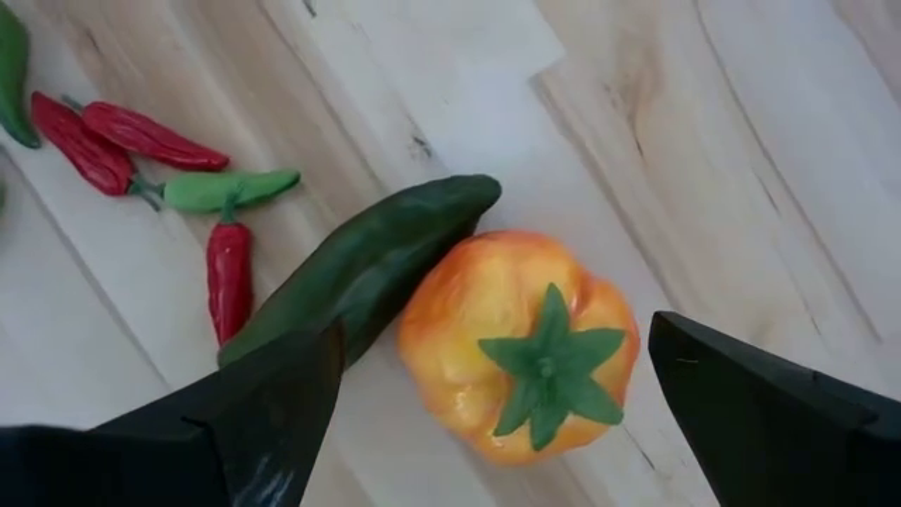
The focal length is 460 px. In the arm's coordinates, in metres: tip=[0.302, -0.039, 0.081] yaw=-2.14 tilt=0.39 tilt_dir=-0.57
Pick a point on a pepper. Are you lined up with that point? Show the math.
Pepper: pixel (521, 345)
Going straight down, the gripper lands at: (495, 322)
Gap right in the picture ≈ 0.007 m
Gap up in the picture ≈ -0.007 m
Picture right, in the arm's axes = (cos(yaw), sin(yaw)) = (cos(-2.14), sin(-2.14)) = (-0.539, -0.842)
Picture up, in the arm's axes = (-sin(yaw), cos(yaw)) = (0.842, -0.539)
Move = gap right · picture right + gap up · picture up = 0.007 · (-0.539, -0.842) + (-0.007) · (0.842, -0.539) = (-0.010, -0.002) m
Target = tip + move = (0.302, -0.039) + (-0.010, -0.002) = (0.292, -0.041) m
Distance to move = √((-0.010)² + (-0.002)²) = 0.010 m
Lined up (within 0.02 m)? 0.010 < 0.02, so yes
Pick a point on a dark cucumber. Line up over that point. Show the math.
Dark cucumber: pixel (358, 275)
Going straight down, the gripper lands at: (495, 322)
Gap right in the picture ≈ -0.049 m
Gap up in the picture ≈ 0.013 m
Picture right, in the arm's axes = (cos(yaw), sin(yaw)) = (cos(-2.14), sin(-2.14)) = (-0.539, -0.842)
Picture up, in the arm's axes = (-sin(yaw), cos(yaw)) = (0.842, -0.539)
Move = gap right · picture right + gap up · picture up = -0.049 · (-0.539, -0.842) + 0.013 · (0.842, -0.539) = (0.037, 0.034) m
Target = tip + move = (0.302, -0.039) + (0.037, 0.034) = (0.339, -0.005) m
Distance to move = √(0.037² + 0.034²) = 0.050 m
Lined up already (within 0.02 m)? 0.050 ≥ 0.02, so no
